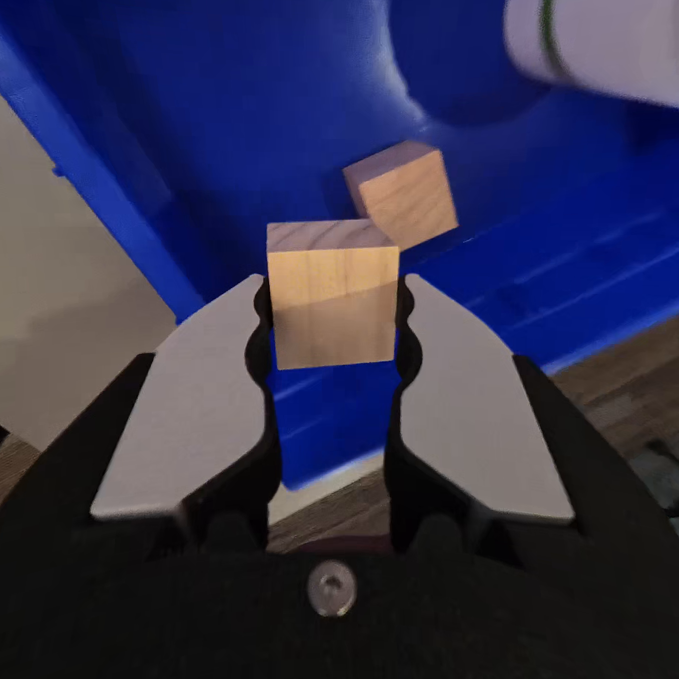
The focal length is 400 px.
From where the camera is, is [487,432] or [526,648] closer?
[526,648]

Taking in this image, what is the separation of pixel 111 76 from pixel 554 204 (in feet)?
0.79

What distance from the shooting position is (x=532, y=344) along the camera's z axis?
18.0 centimetres

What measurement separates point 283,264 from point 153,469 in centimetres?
6.4

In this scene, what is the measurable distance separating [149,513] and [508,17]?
0.786 ft

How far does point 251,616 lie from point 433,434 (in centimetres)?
4.0

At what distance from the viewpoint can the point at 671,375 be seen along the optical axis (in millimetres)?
1540

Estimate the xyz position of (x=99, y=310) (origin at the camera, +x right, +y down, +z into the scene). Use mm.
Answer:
(-134, -17, 224)

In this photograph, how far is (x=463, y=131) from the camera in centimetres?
20.8

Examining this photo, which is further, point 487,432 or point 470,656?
point 487,432

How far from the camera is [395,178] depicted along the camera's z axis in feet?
0.57

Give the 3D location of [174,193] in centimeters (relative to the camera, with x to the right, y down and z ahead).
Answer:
(-8.3, -7.4, 19.7)

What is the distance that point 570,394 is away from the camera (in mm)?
1484

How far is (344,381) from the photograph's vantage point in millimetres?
208

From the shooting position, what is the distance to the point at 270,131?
0.624 feet

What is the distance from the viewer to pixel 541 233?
8.80 inches

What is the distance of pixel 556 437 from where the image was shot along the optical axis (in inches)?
2.94

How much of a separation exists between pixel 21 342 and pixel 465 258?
257mm

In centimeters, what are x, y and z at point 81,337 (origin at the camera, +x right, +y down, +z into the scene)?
(-14.7, -0.3, 23.0)

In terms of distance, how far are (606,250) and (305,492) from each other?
10.84 inches
